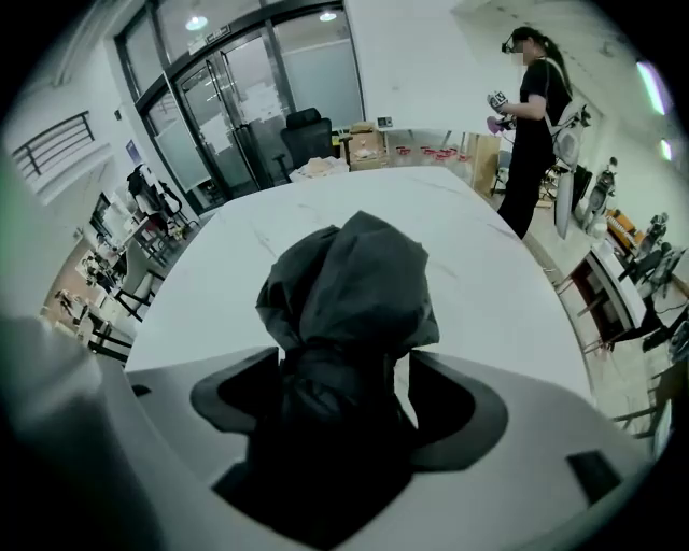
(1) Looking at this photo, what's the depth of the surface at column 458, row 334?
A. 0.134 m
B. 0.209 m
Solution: A.
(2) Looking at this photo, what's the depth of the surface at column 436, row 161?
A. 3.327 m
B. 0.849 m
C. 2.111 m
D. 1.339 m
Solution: D.
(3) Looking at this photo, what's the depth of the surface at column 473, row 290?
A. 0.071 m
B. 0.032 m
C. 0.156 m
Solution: C.
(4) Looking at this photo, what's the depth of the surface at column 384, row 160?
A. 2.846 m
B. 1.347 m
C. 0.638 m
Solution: B.
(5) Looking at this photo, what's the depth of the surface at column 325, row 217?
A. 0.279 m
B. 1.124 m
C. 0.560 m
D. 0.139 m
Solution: A.
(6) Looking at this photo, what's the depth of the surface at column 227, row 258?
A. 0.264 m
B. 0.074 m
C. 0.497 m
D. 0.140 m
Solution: A.
